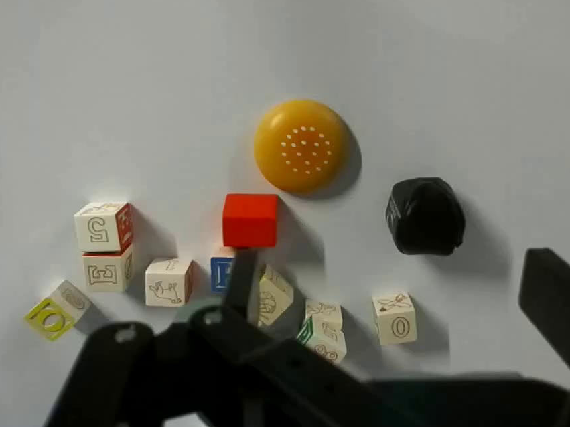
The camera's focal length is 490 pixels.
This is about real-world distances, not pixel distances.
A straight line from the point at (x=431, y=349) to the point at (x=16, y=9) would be 41.3 cm long.
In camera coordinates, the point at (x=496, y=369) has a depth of 42.7 cm.
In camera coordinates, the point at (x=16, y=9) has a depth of 34.4 cm.
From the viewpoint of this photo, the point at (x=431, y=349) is 42.3 cm away.
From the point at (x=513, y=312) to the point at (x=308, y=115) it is 24.0 cm.
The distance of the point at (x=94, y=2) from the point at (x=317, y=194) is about 20.7 cm.
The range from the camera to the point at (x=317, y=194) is 38.2 cm.
